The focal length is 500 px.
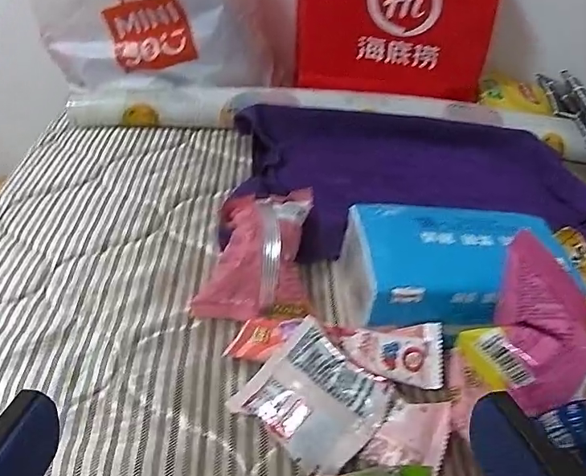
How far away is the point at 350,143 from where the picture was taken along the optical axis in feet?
1.680

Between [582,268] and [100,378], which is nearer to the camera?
[100,378]

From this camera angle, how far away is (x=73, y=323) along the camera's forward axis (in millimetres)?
298

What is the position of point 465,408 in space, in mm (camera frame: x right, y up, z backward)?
(85, -82, -219)

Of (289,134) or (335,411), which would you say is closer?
(335,411)

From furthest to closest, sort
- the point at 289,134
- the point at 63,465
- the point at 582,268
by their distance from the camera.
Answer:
the point at 289,134, the point at 582,268, the point at 63,465

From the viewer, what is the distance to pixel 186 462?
23.1cm

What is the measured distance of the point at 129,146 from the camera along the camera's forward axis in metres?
0.491

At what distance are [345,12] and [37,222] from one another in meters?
0.391

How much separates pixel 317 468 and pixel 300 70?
0.457m

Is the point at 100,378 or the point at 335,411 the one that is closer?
the point at 335,411

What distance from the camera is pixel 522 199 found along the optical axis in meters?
0.464

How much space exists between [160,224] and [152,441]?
199 mm

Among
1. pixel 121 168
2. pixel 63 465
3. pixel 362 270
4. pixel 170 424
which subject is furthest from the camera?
pixel 121 168

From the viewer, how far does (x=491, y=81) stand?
24.41 inches

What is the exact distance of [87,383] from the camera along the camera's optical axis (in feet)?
0.856

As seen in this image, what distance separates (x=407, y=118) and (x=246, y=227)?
0.299m

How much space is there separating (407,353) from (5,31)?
680 millimetres

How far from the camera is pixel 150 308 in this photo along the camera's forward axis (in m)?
0.317

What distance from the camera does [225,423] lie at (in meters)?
0.252

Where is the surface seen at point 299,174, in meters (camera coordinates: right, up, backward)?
(0.006, 0.059, -0.459)

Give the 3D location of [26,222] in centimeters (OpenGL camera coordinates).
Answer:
(-22.6, 1.5, -37.8)

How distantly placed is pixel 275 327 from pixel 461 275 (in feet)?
0.374
